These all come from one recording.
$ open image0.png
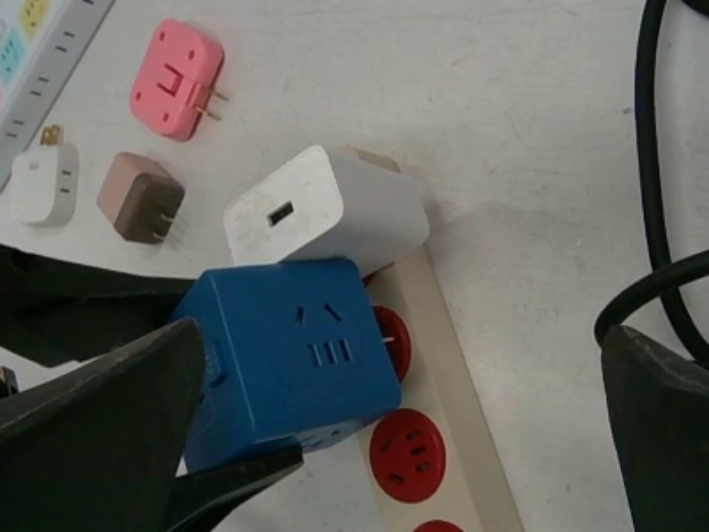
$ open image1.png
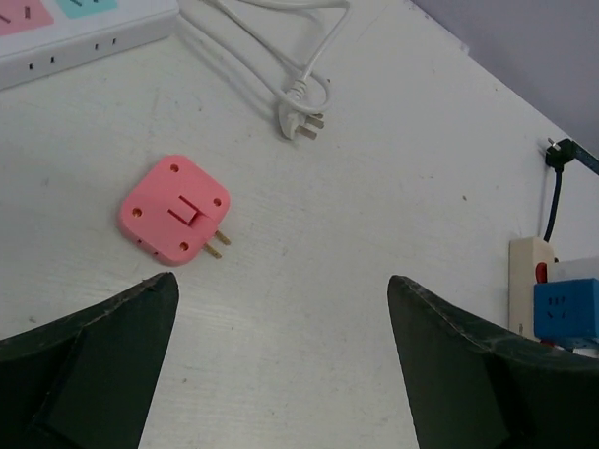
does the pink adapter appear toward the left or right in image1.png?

Left

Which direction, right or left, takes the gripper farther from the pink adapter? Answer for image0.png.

Right

